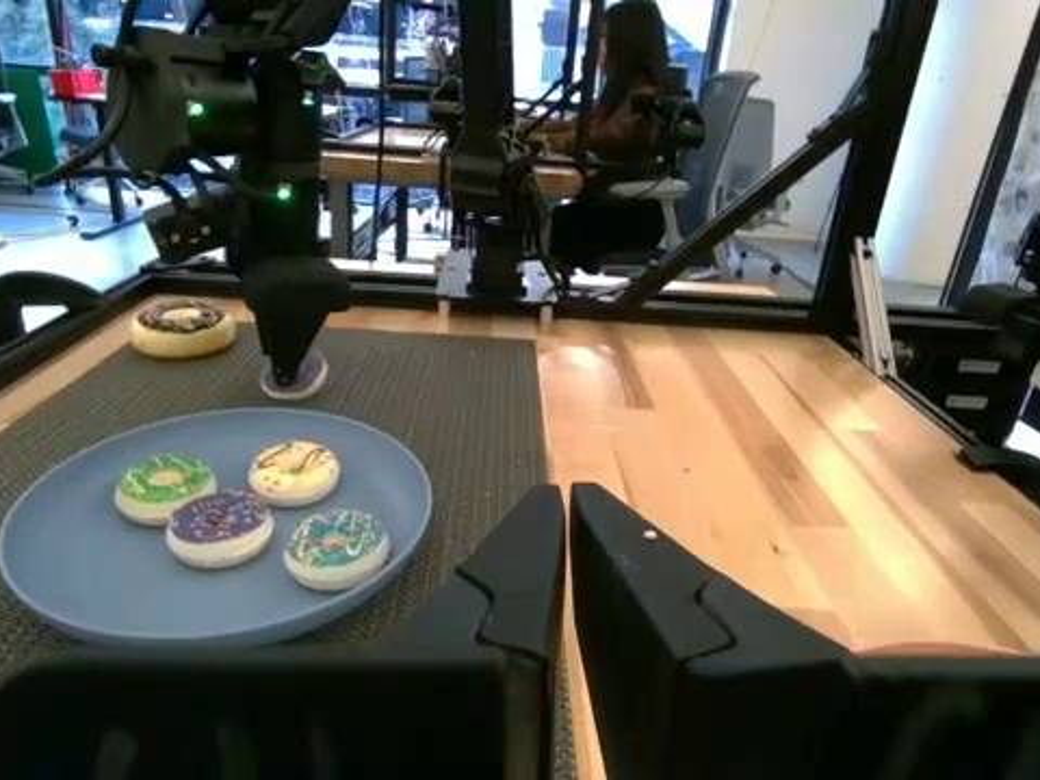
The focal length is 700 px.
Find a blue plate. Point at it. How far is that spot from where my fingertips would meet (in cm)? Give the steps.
Where the fingertips would meet: pixel (573, 522), depth ≈ 11.0 cm
Blue plate: pixel (96, 575), depth ≈ 33.5 cm
Ahead = object depth - fingertip depth = 33.5 - 11.0 = 22.5 cm
Right of the fingertips ≈ -20.8 cm
Down from the fingertips ≈ 6.5 cm
Total distance = sqrt(ahead^2 + right^2 + down^2) = sqrt(22.5^2 + (-20.8)^2 + 6.5^2) = 31.3 cm
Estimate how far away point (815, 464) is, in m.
0.524
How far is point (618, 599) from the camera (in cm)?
7.5
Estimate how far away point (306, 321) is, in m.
0.462
